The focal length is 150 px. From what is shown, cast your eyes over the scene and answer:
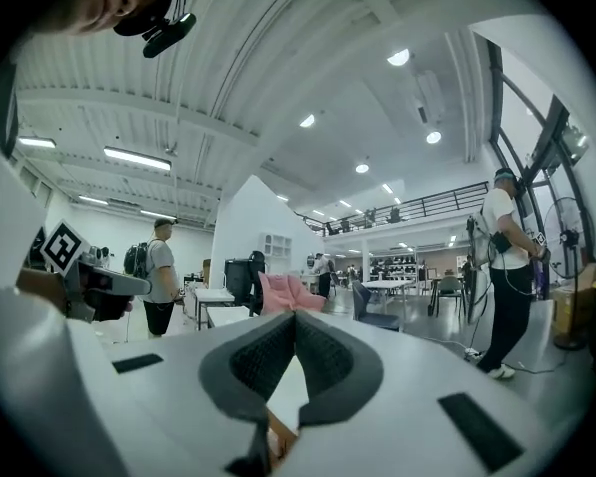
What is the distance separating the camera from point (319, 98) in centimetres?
100.3

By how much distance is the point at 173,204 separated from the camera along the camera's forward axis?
11.541 ft

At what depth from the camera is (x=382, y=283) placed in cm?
190.0

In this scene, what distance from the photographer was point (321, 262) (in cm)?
472.2

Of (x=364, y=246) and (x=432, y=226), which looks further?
(x=364, y=246)

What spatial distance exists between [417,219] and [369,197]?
2.912m

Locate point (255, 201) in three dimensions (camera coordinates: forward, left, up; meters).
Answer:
(3.935, 1.153, 1.006)

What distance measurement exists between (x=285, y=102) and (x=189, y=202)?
377.7 cm

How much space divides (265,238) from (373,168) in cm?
581.6

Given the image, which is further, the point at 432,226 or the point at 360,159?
the point at 360,159

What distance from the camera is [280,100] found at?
120.9 cm

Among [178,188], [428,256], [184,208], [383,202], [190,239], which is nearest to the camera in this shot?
[178,188]

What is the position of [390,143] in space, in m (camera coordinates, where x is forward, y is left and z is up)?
(4.704, -3.570, 3.649)

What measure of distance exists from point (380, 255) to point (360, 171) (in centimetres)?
358.3

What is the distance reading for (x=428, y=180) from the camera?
4529 mm

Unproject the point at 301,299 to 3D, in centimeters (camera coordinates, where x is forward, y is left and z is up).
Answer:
(190.7, -4.7, -80.6)

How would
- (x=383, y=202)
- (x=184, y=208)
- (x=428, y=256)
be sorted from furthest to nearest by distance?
(x=383, y=202)
(x=428, y=256)
(x=184, y=208)

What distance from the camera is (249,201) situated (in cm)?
378.6

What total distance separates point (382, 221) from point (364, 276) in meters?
2.435

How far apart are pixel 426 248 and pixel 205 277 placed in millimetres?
7632

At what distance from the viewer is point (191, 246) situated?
13.851 feet

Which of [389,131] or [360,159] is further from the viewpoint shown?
[360,159]

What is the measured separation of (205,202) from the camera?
362.8 cm
